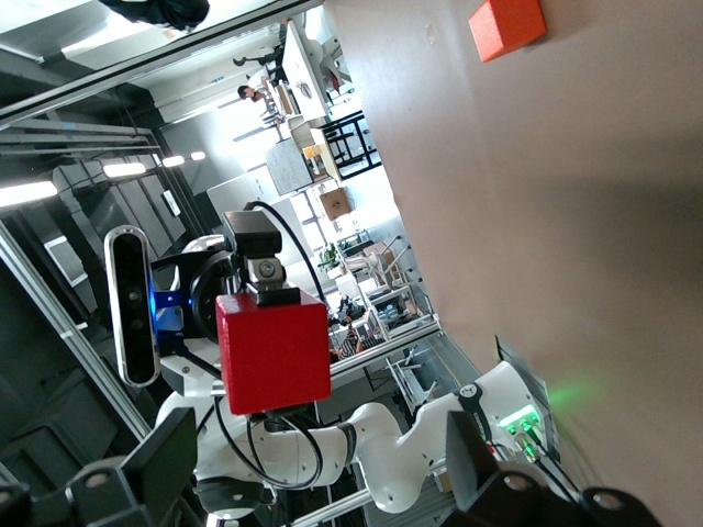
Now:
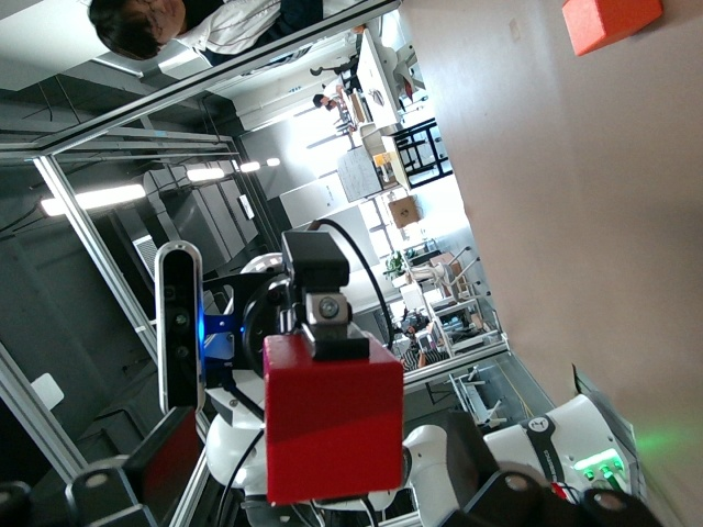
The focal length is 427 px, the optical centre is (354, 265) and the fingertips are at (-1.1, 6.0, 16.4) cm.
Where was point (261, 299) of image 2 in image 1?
[206, 273]
